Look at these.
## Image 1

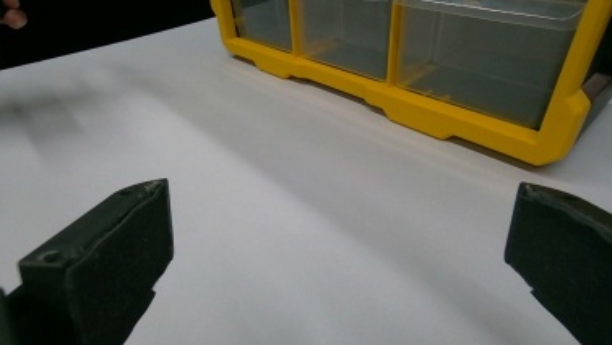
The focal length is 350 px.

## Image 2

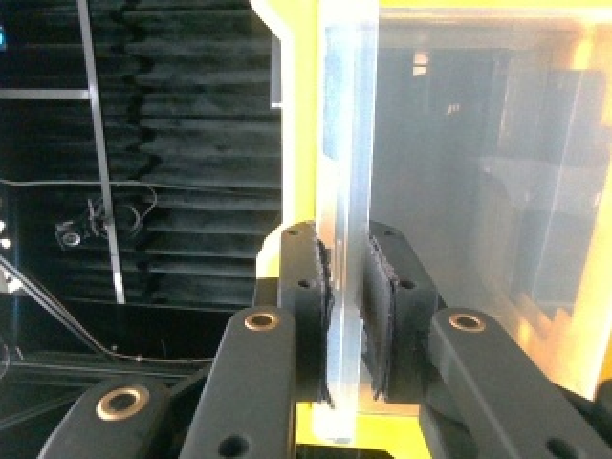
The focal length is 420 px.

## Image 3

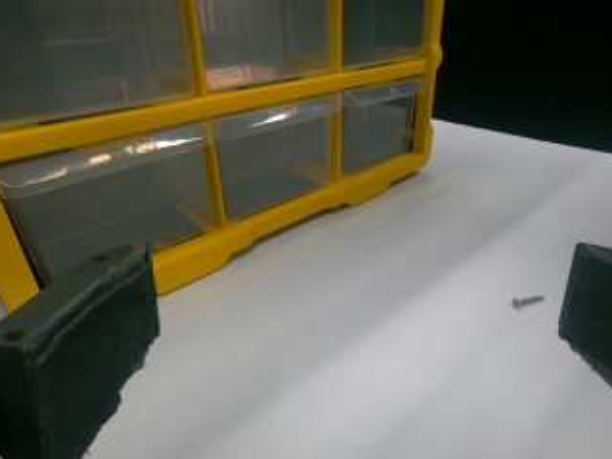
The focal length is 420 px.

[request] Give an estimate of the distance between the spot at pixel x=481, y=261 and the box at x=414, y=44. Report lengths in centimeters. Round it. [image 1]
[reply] The segment joining the spot at pixel x=481, y=261 and the box at x=414, y=44 has a length of 17 centimetres.
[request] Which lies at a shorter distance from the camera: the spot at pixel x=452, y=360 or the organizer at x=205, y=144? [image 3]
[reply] Of the spot at pixel x=452, y=360 and the organizer at x=205, y=144, the one in front from the camera's view is the spot at pixel x=452, y=360.
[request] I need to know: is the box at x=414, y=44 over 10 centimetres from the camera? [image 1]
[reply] Yes
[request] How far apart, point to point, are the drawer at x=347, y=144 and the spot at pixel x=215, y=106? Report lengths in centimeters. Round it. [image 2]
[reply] distance from the drawer at x=347, y=144 to the spot at pixel x=215, y=106 is roughly 193 centimetres
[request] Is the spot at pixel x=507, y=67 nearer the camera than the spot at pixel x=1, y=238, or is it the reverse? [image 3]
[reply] Out of the spot at pixel x=507, y=67 and the spot at pixel x=1, y=238, closest to the camera is the spot at pixel x=1, y=238.
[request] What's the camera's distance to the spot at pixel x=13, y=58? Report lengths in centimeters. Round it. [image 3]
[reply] The depth of the spot at pixel x=13, y=58 is 20 centimetres.
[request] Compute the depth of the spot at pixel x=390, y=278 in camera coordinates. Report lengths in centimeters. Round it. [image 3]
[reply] The spot at pixel x=390, y=278 lies at roughly 30 centimetres from the camera.
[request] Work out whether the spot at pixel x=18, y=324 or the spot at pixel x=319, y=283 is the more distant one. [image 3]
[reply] For the spot at pixel x=18, y=324 versus the spot at pixel x=319, y=283, the deeper object is the spot at pixel x=319, y=283.
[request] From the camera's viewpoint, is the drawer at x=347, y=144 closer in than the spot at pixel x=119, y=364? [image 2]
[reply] Yes
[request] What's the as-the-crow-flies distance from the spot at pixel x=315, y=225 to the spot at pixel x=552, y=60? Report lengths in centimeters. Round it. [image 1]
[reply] The distance from the spot at pixel x=315, y=225 to the spot at pixel x=552, y=60 is 17 centimetres.
